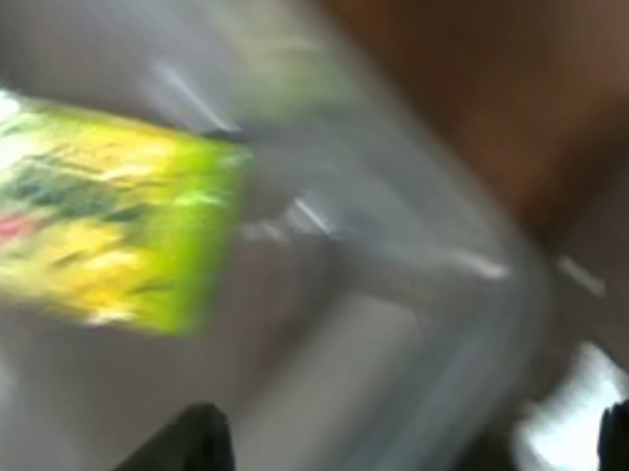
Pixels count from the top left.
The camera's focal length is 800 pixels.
[INFO] camera range to the green-yellow wrapper at (80, 210): 0.245 meters
[INFO] pixel (146, 383) range from camera: 0.248 meters
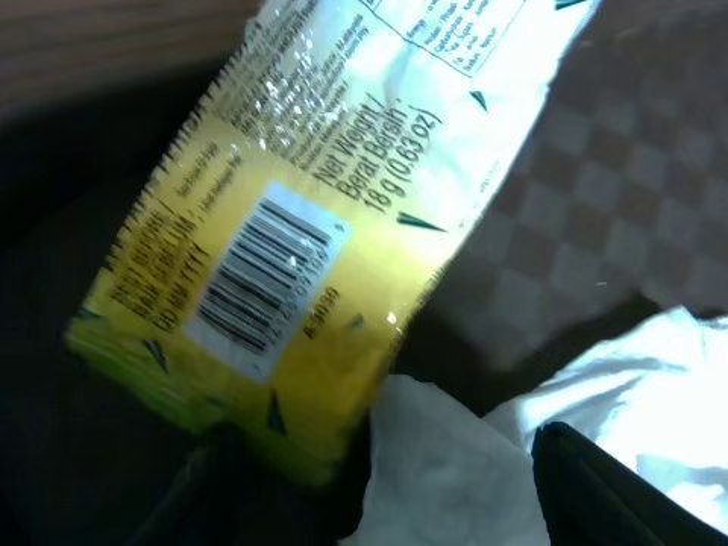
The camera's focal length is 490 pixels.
[INFO] camera range to pixel (50, 417): 0.097 meters
[INFO] the green-yellow snack wrapper at (290, 251) range from camera: 0.085 meters
